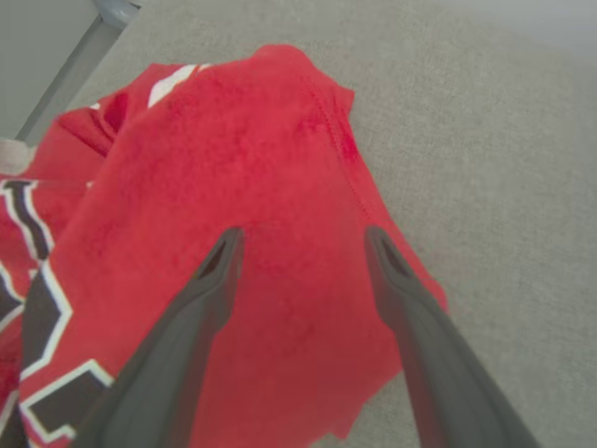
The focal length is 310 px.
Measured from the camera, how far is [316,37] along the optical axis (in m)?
0.246

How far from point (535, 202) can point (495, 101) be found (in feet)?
0.294

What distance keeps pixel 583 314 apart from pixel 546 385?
5.2 cm

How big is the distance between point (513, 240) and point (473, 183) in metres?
0.045

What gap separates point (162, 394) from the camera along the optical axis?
2.28 inches

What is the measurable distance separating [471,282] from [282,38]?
0.746 ft

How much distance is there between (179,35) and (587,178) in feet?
1.113

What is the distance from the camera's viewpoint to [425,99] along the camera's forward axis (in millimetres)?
226

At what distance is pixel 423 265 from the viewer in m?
0.182

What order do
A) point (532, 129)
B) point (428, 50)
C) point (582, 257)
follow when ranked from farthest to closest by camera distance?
point (428, 50)
point (532, 129)
point (582, 257)

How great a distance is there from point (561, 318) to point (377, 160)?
0.150 m

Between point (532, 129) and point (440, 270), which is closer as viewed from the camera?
point (440, 270)

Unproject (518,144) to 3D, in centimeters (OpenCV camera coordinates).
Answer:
(16.5, -6.0, 21.6)

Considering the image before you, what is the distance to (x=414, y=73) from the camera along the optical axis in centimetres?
23.6

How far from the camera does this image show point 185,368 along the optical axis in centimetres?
6.4

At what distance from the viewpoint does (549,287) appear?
18.0 centimetres

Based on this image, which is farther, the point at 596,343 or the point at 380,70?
the point at 380,70

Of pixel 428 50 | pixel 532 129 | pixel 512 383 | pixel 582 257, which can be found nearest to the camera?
pixel 512 383

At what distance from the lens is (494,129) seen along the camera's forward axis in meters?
0.219

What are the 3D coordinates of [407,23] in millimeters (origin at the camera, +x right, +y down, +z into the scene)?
(95, -177, 255)

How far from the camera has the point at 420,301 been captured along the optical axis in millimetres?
75

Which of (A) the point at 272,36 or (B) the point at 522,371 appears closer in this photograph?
(B) the point at 522,371

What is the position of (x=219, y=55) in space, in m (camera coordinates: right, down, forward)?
(-0.063, -0.134, 0.239)
